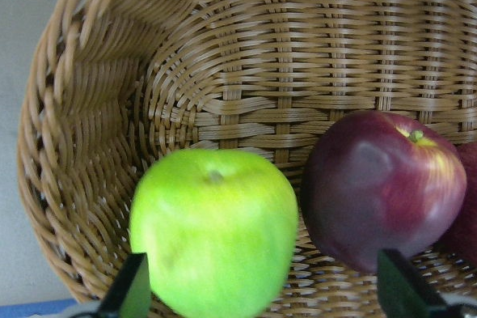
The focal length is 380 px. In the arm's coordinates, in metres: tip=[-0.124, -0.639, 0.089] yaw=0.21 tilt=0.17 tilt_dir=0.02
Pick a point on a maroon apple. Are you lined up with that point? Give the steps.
Maroon apple: at (467, 239)
Spot straight below the gripper: (256, 250)
Error right in the picture ≈ 0.129 m
Error up in the picture ≈ -0.019 m, ignoring height (the point only appears above the landing spot because of the viewpoint)
Picture right, in the arm's axes = (cos(yaw), sin(yaw)) = (cos(0.21), sin(0.21)) = (0.978, 0.208)
Picture up, in the arm's axes = (-sin(yaw), cos(yaw)) = (-0.208, 0.978)
Move = error right · picture right + error up · picture up = 0.129 · (0.978, 0.208) + (-0.019) · (-0.208, 0.978) = (0.130, 0.008) m
Goal = tip + move = (-0.124, -0.639) + (0.130, 0.008) = (0.006, -0.631) m
Length of the move = √(0.130² + 0.008²) = 0.130 m
Lined up (within 0.02 m)? 0.130 ≥ 0.02, so no
